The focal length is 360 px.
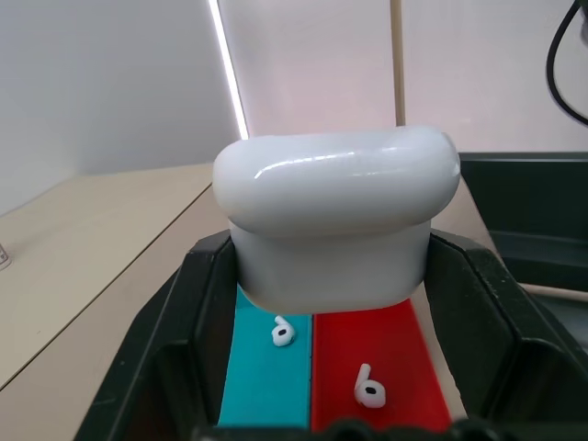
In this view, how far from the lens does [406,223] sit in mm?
78

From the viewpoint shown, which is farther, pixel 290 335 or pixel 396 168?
pixel 290 335

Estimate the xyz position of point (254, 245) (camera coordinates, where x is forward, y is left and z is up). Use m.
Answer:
(0.086, 0.009, -0.006)

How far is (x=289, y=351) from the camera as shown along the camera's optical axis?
25.0 cm

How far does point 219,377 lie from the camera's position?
0.241 ft

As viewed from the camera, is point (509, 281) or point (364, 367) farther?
point (364, 367)

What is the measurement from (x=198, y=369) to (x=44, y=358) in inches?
12.10

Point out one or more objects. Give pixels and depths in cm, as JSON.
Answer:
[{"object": "case", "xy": [335, 220], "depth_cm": 7.5}]

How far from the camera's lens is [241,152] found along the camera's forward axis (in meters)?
0.08

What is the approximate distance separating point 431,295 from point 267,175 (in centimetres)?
5.2

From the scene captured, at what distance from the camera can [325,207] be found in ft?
0.24

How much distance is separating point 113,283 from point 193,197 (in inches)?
8.63

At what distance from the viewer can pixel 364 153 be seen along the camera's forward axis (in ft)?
0.24

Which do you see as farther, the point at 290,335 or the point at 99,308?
the point at 99,308

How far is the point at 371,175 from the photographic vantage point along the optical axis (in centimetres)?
7.2

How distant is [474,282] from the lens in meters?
0.07

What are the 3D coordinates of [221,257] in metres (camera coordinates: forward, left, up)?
(0.083, 0.016, -0.008)

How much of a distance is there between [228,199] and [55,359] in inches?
11.79
